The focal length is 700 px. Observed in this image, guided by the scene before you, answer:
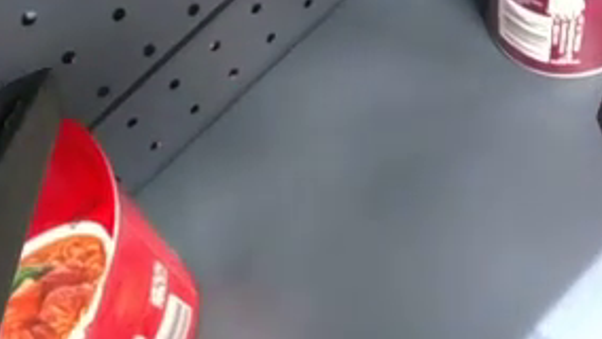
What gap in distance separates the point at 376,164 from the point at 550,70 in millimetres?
84

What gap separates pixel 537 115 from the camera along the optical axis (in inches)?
11.57

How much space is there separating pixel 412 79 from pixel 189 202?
118mm

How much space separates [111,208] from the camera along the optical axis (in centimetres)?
20.5

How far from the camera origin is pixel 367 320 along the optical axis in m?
0.28

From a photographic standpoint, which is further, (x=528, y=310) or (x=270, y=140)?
(x=270, y=140)

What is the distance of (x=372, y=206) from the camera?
297 mm

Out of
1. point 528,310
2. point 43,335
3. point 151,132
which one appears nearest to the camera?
point 43,335

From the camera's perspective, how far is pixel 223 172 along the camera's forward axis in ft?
1.06

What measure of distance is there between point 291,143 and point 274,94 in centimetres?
2.8

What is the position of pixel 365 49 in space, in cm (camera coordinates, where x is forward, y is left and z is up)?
(32.9, -3.1, 5.8)

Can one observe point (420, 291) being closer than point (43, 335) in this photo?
No

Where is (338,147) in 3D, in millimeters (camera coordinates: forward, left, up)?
(313, -17, 11)

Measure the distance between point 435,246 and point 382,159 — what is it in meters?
0.05

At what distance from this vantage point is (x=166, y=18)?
0.28m

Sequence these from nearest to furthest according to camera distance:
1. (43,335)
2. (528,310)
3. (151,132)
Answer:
(43,335)
(528,310)
(151,132)

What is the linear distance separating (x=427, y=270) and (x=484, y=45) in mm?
108

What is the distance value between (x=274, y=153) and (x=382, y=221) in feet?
0.20

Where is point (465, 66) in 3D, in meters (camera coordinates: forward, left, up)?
(0.312, -0.075, 0.047)

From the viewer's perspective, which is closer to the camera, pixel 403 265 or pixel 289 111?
pixel 403 265

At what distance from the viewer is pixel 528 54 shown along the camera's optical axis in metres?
0.29

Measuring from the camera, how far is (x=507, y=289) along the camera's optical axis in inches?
10.63

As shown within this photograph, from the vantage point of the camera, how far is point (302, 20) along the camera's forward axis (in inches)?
12.96
